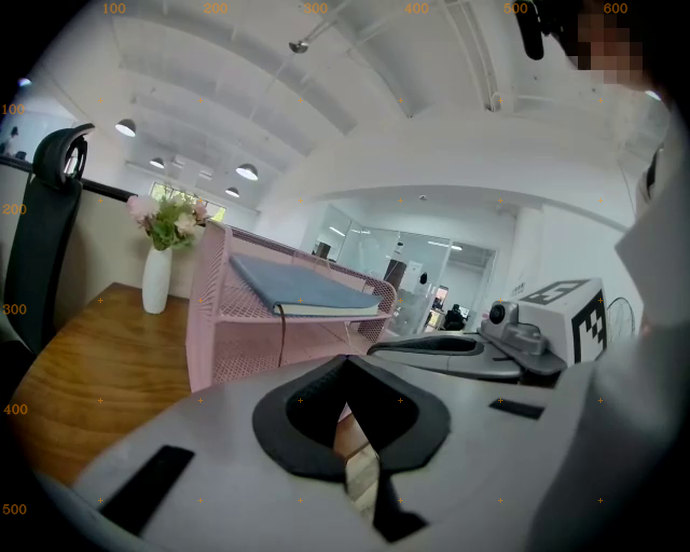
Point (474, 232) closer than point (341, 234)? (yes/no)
Yes.
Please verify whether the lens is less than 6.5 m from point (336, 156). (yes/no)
Yes.
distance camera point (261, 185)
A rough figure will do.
4.5 m.
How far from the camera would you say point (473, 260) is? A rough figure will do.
2.9 m.
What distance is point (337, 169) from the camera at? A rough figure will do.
2.6 m.
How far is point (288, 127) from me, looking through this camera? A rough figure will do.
2.6 m.
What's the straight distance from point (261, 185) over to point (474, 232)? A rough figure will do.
5.9 m.
